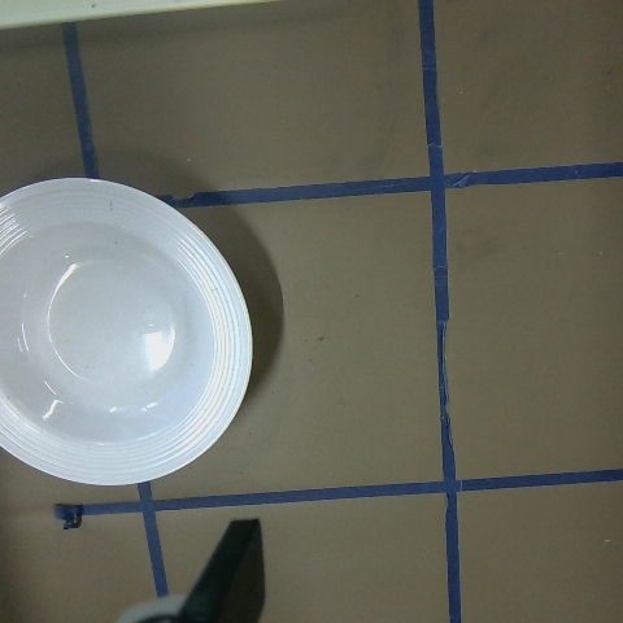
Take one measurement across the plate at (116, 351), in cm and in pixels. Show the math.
Actual span ≈ 22.0 cm
Edges: (115, 183), (115, 483)
Span in pixels = 483 − 183 = 300 px
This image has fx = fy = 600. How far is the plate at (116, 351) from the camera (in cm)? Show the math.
Depth = focal length × actual span / span in pixels = 600 × 22.0 / 300 = 44.0 cm
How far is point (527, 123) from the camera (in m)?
0.42
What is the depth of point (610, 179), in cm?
43.3
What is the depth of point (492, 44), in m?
0.41
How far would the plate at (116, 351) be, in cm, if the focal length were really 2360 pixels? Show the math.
Depth = focal length × actual span / span in pixels = 2360 × 22.0 / 300 = 173.1 cm
